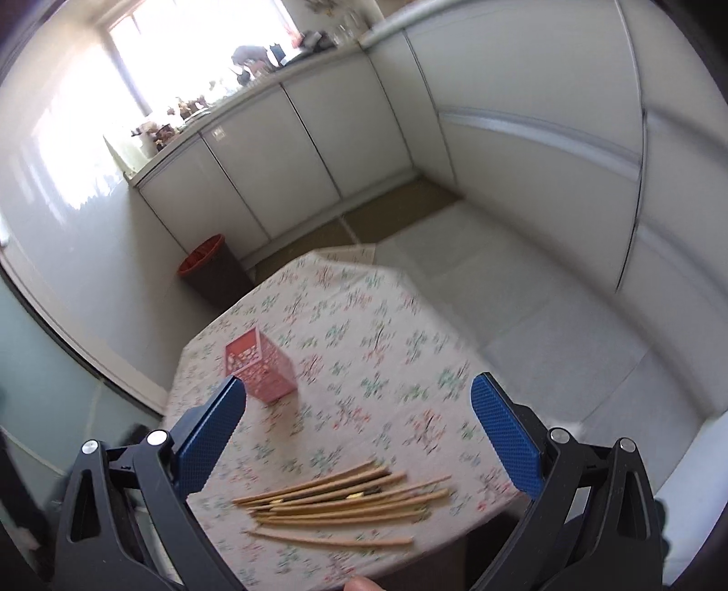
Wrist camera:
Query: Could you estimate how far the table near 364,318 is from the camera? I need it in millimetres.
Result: About 476 mm.
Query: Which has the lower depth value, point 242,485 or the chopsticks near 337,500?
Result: It's the chopsticks near 337,500.
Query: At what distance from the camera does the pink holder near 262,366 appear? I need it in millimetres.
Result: The pink holder near 262,366 sits about 376 mm away.
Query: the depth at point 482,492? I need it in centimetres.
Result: About 23.1 cm.
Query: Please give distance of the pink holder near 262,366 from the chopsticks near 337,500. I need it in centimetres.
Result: Roughly 21.2 cm.
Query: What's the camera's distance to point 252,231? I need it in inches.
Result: Somewhere near 49.5 in.
